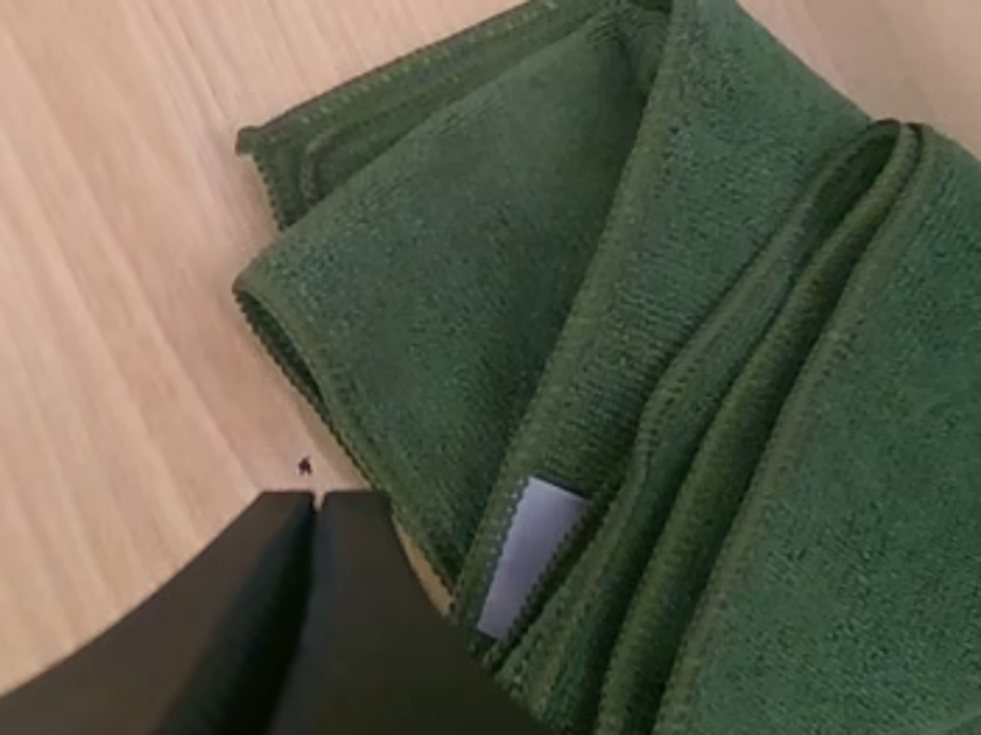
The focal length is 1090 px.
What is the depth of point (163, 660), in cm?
7.9
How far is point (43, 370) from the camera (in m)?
0.224
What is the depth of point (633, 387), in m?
0.228
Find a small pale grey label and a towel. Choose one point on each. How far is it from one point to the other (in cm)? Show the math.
Small pale grey label: pixel (529, 557), depth ≈ 22.0 cm
Towel: pixel (837, 434), depth ≈ 22.2 cm
Offset in the image plane ≈ 6.8 cm
Depth offset = 22.2 - 22.0 = 0.2 cm
Total distance = sqrt(offset in the image plane^2 + depth offset^2) = sqrt(6.8^2 + 0.2^2) = 6.8 cm
